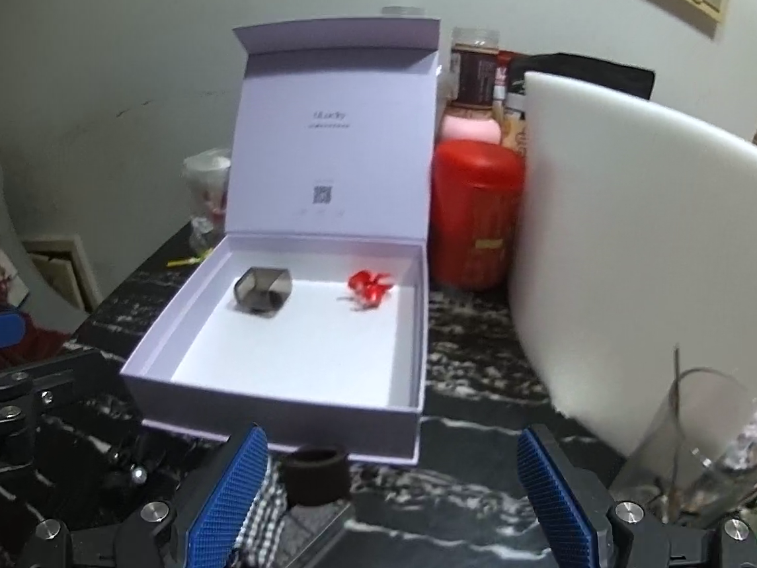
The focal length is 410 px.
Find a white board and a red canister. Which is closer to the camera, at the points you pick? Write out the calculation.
White board: at (663, 231), depth ≈ 20.7 cm
Red canister: at (475, 195), depth ≈ 37.8 cm
Depths: 20.7 < 37.8
Closer: white board
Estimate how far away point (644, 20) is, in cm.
39.4
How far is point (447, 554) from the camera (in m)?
0.222
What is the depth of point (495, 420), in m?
0.310
